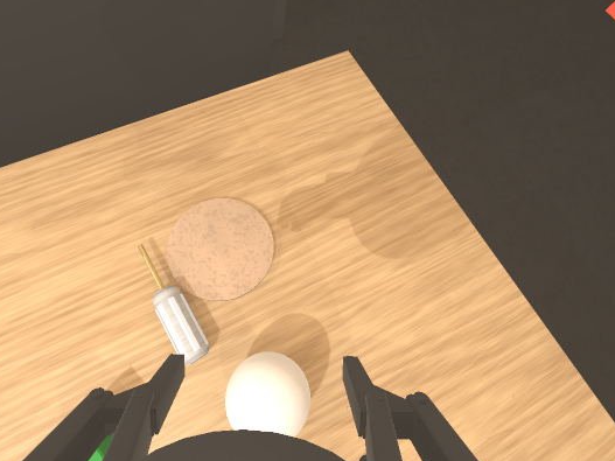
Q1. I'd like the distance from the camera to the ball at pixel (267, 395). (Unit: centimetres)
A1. 21

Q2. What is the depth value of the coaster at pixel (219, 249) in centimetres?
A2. 28

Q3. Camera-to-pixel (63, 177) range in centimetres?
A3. 28

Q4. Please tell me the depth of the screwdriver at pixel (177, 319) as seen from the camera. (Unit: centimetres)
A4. 24

